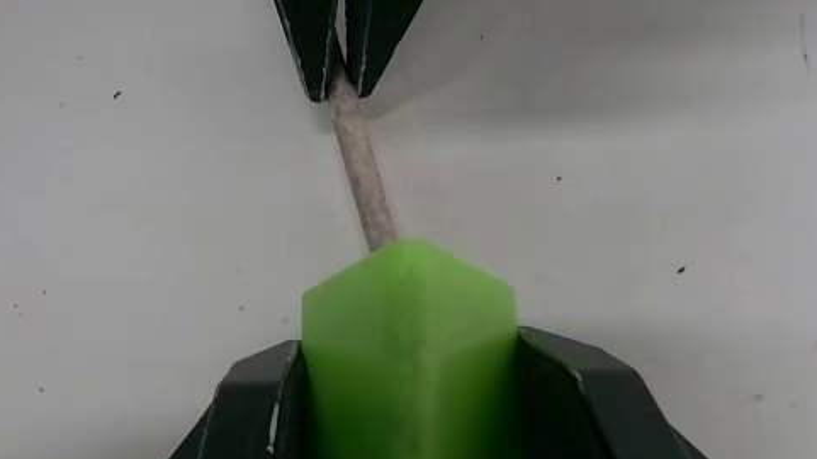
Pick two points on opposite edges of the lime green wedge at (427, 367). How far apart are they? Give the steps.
Actual span ~ 2.7 cm
Opposite edges: (310, 373), (514, 363)
Span in the image = sqrt((514 - 310)**2 + (373 - 363)**2) = 204 px
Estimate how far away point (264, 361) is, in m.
0.09
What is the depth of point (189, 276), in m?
0.10
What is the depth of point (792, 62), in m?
0.11
